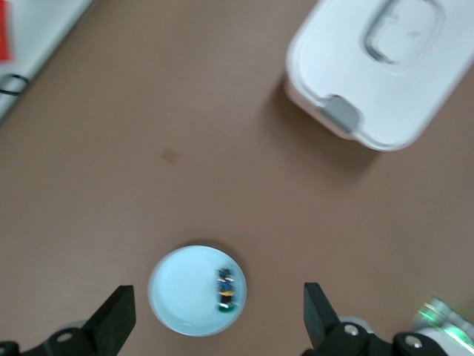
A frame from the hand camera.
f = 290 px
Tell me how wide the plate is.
0.193 m

